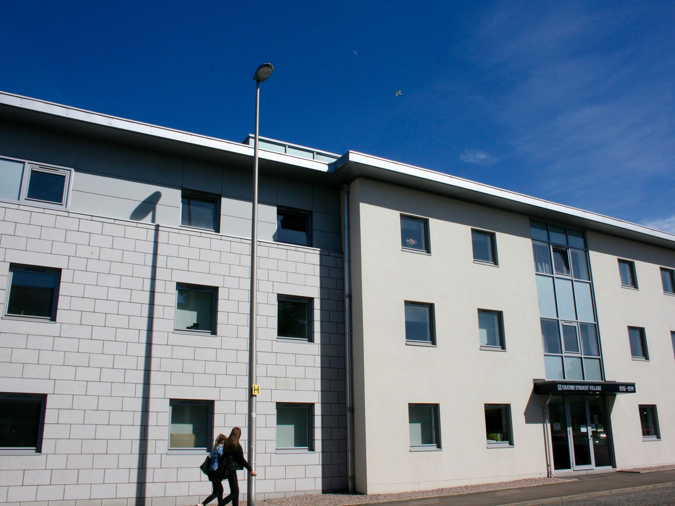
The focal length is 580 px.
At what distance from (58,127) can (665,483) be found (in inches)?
701

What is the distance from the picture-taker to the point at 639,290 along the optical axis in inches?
894

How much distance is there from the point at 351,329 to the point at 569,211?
9.55 metres

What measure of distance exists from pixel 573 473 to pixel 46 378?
50.0ft

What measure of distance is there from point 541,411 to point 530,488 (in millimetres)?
3253

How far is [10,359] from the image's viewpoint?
11.7 m

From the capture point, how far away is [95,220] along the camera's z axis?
13.2 meters

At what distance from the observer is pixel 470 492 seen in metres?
14.7

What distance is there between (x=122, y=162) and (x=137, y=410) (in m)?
5.92

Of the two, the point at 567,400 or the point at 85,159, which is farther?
the point at 567,400

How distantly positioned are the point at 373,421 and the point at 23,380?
797 centimetres

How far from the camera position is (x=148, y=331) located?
13.2 m

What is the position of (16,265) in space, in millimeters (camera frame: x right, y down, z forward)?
(-6792, 262, 12312)

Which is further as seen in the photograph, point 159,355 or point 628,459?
point 628,459

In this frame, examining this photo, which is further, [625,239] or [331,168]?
[625,239]

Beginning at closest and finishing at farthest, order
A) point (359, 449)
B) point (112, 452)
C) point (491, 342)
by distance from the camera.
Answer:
point (112, 452)
point (359, 449)
point (491, 342)

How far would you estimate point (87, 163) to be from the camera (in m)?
13.8

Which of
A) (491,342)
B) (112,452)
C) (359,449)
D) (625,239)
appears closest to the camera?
(112,452)

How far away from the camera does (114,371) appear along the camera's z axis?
41.2ft

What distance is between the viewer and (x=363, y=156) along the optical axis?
15750 mm

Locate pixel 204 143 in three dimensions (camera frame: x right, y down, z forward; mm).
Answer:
(-3307, -2710, 14453)

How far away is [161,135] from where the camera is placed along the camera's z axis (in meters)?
13.9

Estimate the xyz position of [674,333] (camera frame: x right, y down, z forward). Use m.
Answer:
(13.59, 3.25, 23.45)
